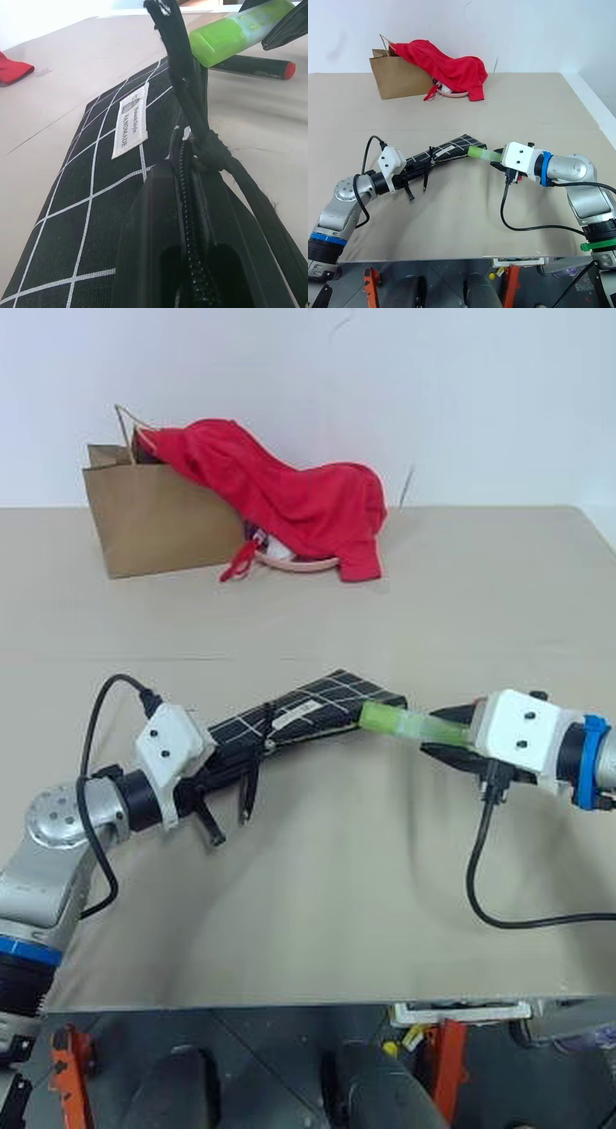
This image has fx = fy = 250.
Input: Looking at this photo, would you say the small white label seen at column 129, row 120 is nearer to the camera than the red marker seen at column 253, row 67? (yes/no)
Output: Yes
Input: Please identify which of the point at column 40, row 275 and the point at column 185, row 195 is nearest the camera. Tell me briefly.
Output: The point at column 185, row 195 is in front.
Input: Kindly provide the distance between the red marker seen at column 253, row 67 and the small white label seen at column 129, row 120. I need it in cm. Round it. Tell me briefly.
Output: It comes to 18 cm.
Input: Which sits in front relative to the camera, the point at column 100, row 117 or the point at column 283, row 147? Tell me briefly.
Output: The point at column 283, row 147, I think.
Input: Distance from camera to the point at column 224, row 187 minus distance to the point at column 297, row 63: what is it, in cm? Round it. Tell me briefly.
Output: Around -21 cm, I think.
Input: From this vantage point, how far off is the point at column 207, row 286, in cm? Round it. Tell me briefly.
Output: Roughly 6 cm.
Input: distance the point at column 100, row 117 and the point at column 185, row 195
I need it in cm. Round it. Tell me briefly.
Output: About 17 cm.
